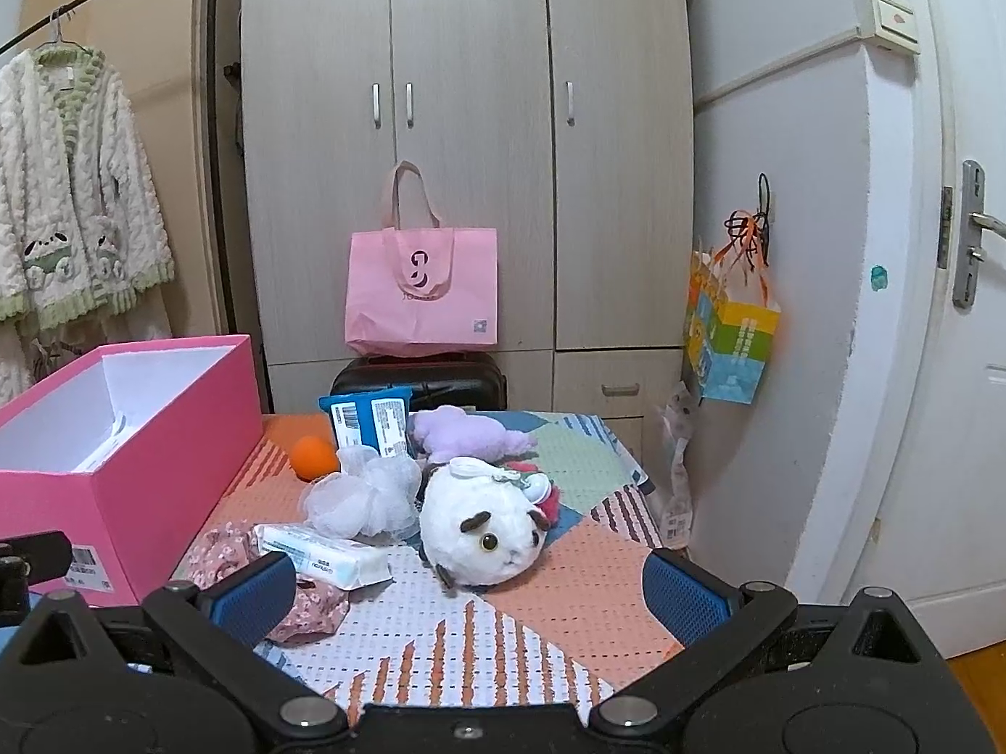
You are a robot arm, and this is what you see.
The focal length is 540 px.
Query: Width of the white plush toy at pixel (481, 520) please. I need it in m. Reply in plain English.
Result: The breadth of the white plush toy at pixel (481, 520) is about 0.079 meters.
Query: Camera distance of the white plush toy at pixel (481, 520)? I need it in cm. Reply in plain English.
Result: The z-distance from the camera to the white plush toy at pixel (481, 520) is 31.8 centimeters.
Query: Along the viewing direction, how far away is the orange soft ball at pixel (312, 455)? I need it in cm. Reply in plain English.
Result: The z-distance from the camera to the orange soft ball at pixel (312, 455) is 45.6 centimeters.
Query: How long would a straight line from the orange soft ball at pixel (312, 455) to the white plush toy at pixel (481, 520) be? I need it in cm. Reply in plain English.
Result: The direct distance between the orange soft ball at pixel (312, 455) and the white plush toy at pixel (481, 520) works out to 20.0 centimeters.
